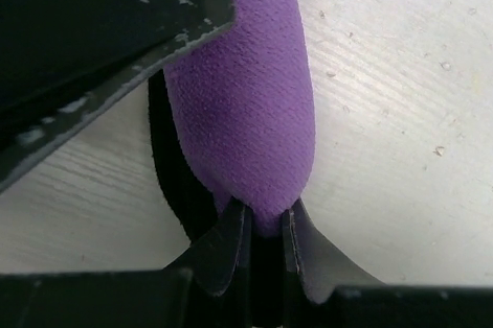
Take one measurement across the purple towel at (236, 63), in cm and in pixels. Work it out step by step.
Actual span ≈ 4.4 cm
Endpoints: (164, 75), (305, 52)
Apparent span = √((305 - 164)² + (75 - 52)²) = 143 px
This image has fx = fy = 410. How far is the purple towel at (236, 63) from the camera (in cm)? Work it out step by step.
Depth = focal length · actual span / apparent span = 410 · 4.4 / 143 = 12.6 cm
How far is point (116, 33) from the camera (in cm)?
6.4
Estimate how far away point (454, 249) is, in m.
0.181
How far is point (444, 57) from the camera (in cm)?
17.0
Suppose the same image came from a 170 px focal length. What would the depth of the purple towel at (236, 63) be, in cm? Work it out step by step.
Depth = focal length · actual span / apparent span = 170 · 4.4 / 143 = 5.2 cm
